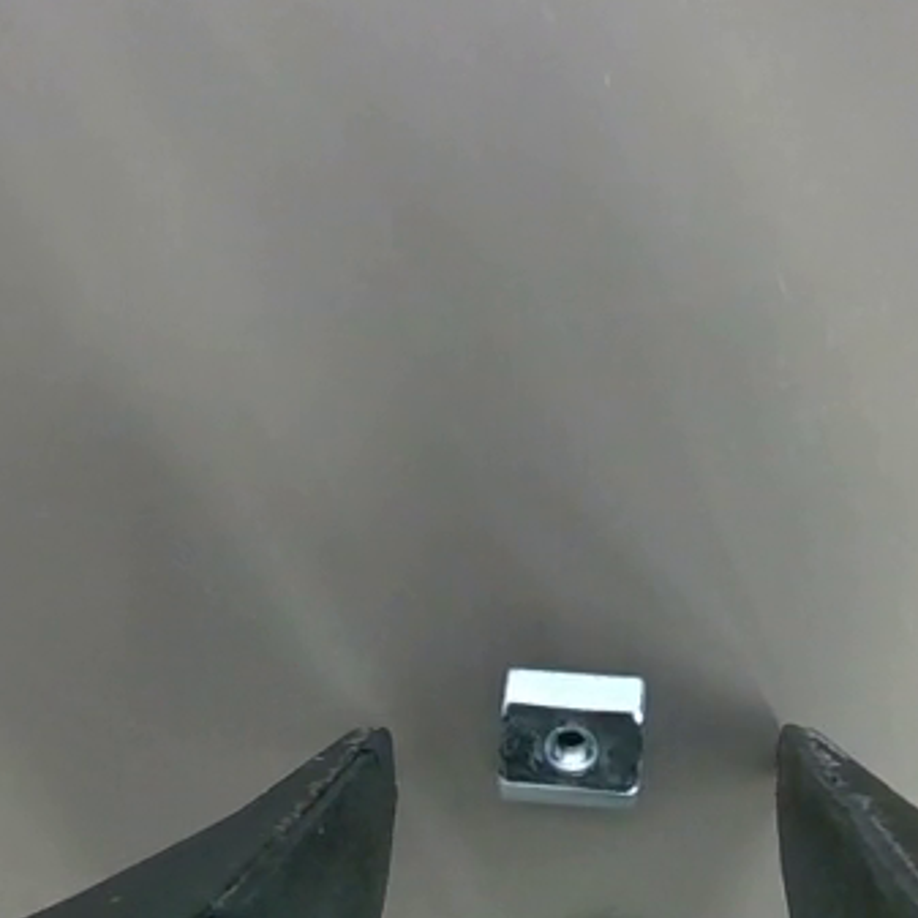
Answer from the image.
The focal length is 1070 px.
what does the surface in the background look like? it's a plain greyish surface with soft, blurry diagonal streaks of light and shade.
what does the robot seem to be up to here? it looks like the gripper is lining up to pick up the small metal piece.
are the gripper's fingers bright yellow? no, the gripper's fingers are dark, close to black.
